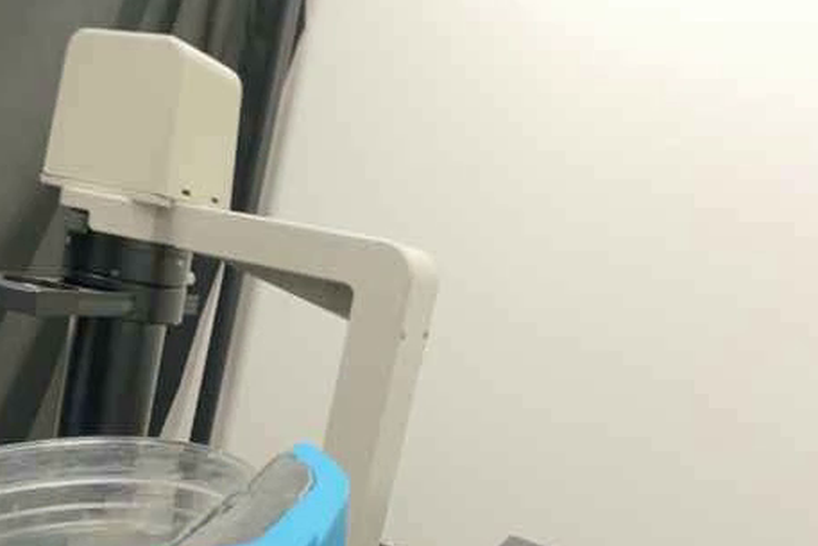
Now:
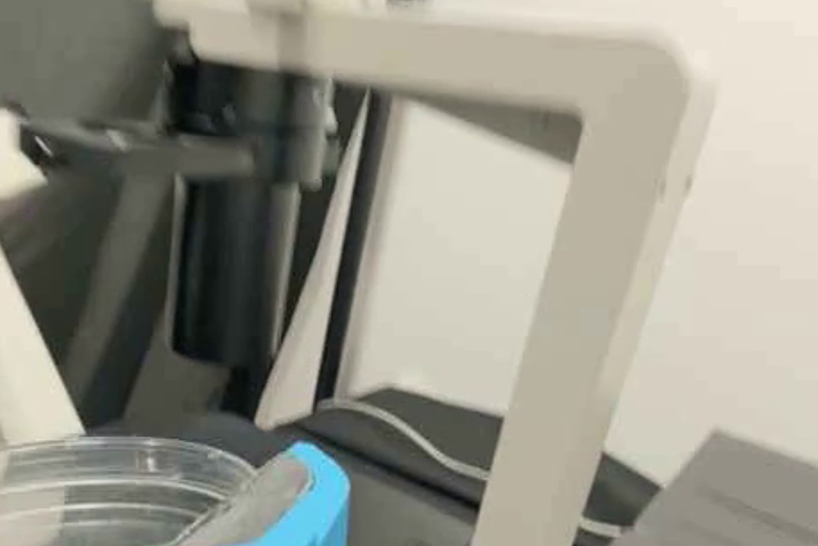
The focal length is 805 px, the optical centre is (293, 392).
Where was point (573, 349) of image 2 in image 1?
[356, 440]
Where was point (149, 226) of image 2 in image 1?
[17, 358]
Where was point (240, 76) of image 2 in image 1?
[124, 246]
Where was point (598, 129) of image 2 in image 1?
[363, 297]
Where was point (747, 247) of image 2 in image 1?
[533, 388]
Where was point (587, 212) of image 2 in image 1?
[360, 348]
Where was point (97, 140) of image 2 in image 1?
[17, 288]
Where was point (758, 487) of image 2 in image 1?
out of view
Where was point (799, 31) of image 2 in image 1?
[560, 220]
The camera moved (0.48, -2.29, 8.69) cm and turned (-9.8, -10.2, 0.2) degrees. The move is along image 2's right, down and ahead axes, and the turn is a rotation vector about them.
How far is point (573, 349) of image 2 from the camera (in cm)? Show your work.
In image 1: (356, 440)
Lens distortion: small
With the camera's turn undone = (356, 440) rotated by (9.8, 10.2, -0.2) degrees = (505, 300)
Shift in x = 505 - 573 = -68 px
Pixels from centre = 505 - 293 = 212 px
Depth = (focal length × move right - pixels from centre × move ahead) / shift = (805 × 0.48 - 212 × 8.69) / (-68) = (386.4 - 1842.28) / (-68) = -1455.88 / (-68) = 21.4 cm
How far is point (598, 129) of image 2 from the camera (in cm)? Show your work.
In image 1: (363, 297)
Lens distortion: small
With the camera's turn undone = (363, 297) rotated by (9.8, 10.2, -0.2) degrees = (516, 147)
Shift in x = 516 - 598 = -82 px
Pixels from centre = 516 - 293 = 223 px
Depth = (focal length × move right - pixels from centre × move ahead) / shift = (805 × 0.48 - 223 × 8.69) / (-82) = (386.4 - 1937.87) / (-82) = -1551.47 / (-82) = 18.9 cm
